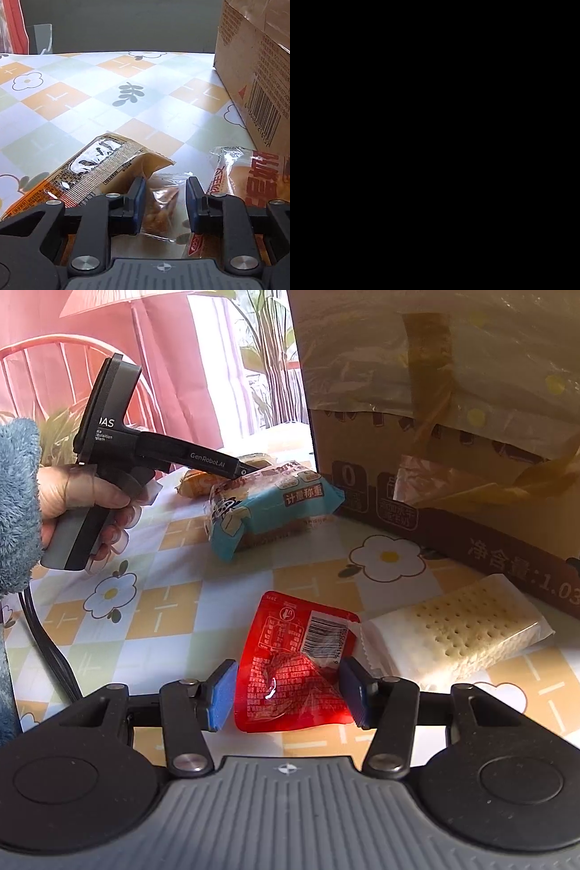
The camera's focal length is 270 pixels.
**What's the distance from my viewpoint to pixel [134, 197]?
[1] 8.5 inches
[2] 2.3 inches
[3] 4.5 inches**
3

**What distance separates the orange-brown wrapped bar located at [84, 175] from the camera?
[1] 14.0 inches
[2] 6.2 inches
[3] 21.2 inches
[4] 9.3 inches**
2

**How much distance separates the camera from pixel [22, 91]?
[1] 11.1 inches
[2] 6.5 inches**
1

